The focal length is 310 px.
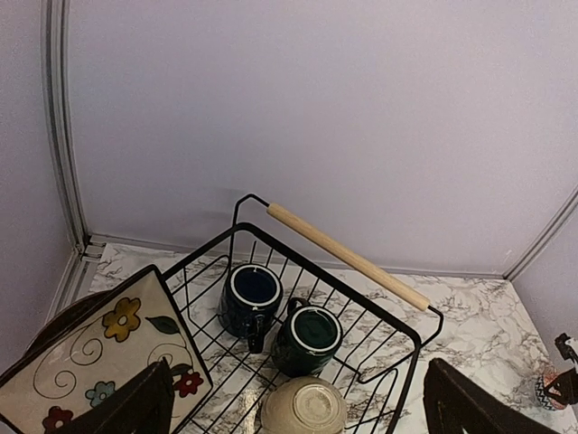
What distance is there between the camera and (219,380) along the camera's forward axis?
39.7cm

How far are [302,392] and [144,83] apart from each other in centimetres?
45.5

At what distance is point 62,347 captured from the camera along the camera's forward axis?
19.2 cm

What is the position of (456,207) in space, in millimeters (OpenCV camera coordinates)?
(347, -33, 591)

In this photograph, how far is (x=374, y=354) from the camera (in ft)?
1.645

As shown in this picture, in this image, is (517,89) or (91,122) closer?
(91,122)

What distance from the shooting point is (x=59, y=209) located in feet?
1.421

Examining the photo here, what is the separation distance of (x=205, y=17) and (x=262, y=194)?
0.297 m

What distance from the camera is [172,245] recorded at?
55.6 cm

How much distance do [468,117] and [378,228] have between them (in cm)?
28.0

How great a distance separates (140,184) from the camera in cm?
46.6

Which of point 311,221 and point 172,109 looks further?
point 311,221

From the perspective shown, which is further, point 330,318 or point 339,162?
point 339,162

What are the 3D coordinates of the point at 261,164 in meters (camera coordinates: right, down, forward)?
(-0.052, -0.093, 0.473)

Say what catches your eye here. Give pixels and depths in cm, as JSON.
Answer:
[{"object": "upturned cream bowl", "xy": [306, 408], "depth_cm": 32.1}]

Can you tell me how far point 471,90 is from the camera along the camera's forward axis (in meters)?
0.416

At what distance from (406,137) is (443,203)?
0.194 m

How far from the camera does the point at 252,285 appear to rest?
41.2 cm
